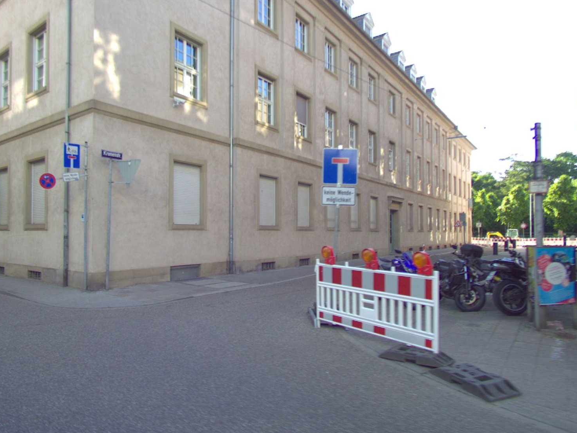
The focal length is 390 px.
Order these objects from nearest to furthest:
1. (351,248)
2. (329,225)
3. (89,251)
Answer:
1. (89,251)
2. (329,225)
3. (351,248)

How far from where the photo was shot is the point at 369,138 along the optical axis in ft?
87.7

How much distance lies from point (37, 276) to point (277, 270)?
896 cm

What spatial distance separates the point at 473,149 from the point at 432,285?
56316mm

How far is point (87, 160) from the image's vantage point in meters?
10.1

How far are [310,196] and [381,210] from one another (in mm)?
9220

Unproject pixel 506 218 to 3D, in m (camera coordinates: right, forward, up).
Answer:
(39.78, 75.54, -0.43)

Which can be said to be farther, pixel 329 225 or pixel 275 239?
pixel 329 225

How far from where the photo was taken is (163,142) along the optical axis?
12.1 metres

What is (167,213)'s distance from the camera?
1211cm

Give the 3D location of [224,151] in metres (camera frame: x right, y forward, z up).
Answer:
(-2.39, 14.45, 2.34)

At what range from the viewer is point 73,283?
1037 cm

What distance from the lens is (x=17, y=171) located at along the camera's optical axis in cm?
1268

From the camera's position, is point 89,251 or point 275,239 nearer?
point 89,251

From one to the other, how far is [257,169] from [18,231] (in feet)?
28.8

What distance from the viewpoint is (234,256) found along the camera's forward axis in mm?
14498

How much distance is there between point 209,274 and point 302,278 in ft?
11.3

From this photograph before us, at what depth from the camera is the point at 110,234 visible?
10.4m

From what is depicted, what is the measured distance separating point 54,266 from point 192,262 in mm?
4143

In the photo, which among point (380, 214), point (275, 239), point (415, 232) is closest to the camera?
point (275, 239)

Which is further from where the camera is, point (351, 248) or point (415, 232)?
point (415, 232)

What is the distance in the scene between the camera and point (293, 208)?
17.8 meters

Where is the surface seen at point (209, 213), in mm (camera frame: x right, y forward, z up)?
(-2788, 13710, 80)
